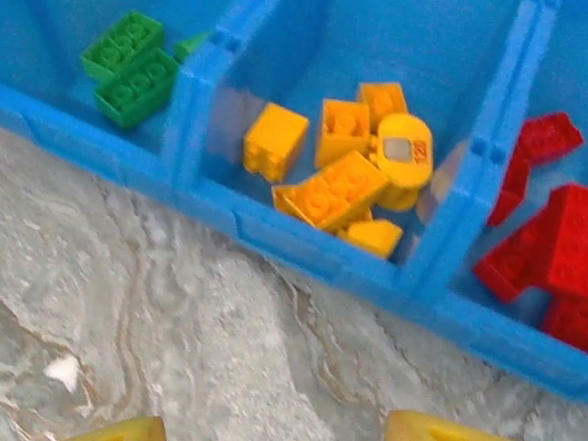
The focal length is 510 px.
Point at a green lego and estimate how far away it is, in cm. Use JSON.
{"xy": [128, 98], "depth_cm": 36.5}
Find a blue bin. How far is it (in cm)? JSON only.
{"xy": [420, 13], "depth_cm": 37.5}
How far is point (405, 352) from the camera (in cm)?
32.2
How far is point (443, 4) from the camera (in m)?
0.362
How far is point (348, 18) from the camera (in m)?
0.405
